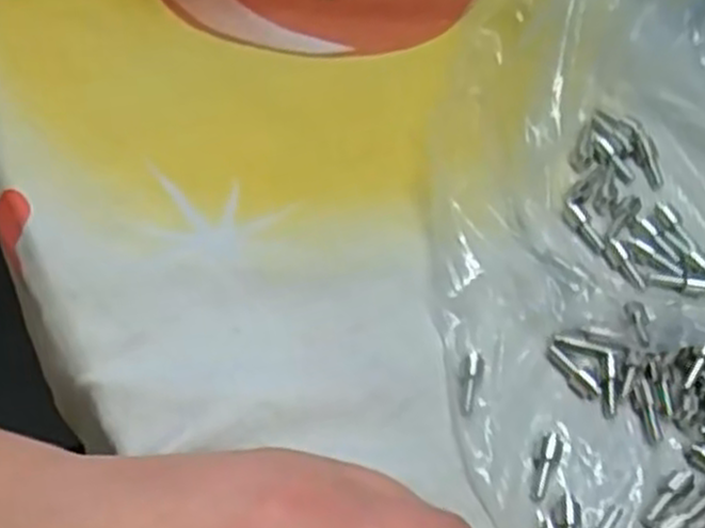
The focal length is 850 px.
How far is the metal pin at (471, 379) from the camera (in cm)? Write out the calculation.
Edge pixels: (477, 351), (462, 415)
Real span ≈ 2.2 cm
Span in pixels = sqrt((477 - 462)^2 + (415 - 351)^2) = 66 px
Depth = focal length * real span / span in pixels = 850 * 2.2 / 66 = 28.3 cm
